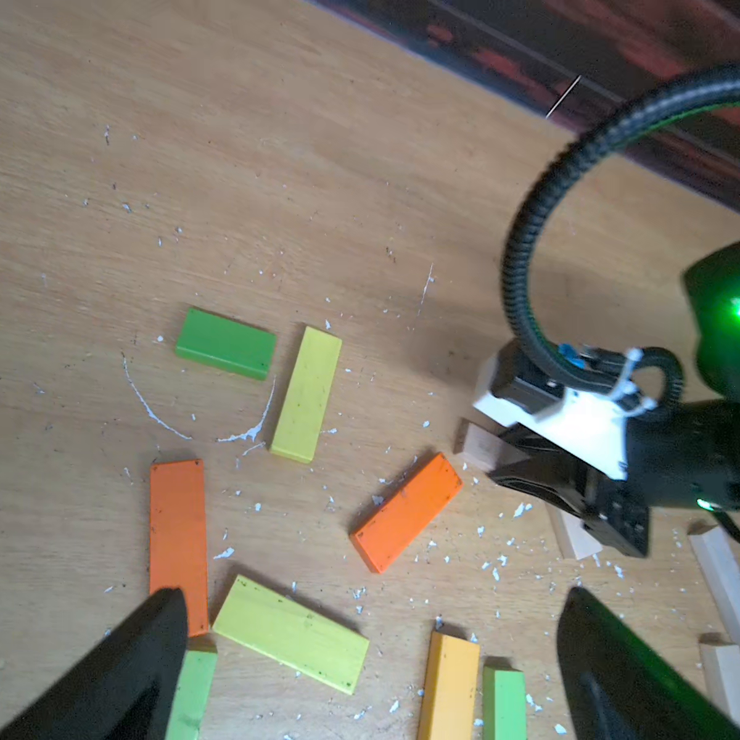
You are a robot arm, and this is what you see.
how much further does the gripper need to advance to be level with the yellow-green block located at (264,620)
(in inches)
3.4 inches
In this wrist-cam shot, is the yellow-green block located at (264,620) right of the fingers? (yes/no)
no
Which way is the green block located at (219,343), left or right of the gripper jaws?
left
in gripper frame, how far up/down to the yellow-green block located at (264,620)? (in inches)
5.3 inches down
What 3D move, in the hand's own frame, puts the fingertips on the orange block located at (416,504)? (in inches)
1.5 inches right, then 4.6 inches down, then 6.1 inches forward
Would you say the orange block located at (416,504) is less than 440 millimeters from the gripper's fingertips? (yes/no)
yes
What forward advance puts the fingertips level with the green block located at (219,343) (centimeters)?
19.2 centimeters
